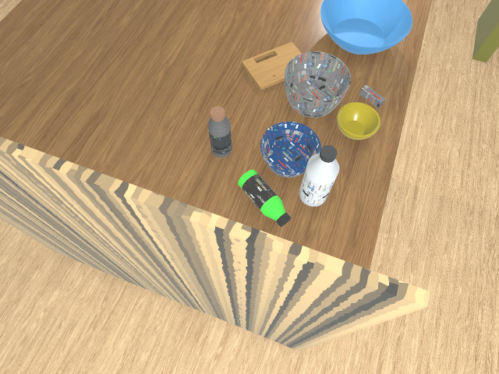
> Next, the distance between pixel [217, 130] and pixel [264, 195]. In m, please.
0.171
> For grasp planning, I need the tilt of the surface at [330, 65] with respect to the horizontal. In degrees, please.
81
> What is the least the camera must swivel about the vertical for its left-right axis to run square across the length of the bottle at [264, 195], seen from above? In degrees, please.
39
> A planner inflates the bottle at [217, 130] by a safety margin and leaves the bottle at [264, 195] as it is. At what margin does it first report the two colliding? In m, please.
0.084
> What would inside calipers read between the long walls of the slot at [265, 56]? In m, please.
0.019
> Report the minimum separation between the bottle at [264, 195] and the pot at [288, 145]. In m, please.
0.030
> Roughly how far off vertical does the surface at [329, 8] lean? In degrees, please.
35
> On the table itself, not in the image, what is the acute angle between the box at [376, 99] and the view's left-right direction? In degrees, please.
47
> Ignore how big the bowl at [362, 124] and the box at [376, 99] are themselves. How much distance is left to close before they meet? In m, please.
0.048
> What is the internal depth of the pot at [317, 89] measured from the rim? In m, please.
0.080
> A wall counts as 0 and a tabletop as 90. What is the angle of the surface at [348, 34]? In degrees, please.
90
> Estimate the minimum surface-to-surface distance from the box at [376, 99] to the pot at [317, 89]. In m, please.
0.054
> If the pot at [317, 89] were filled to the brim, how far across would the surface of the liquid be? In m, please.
0.153
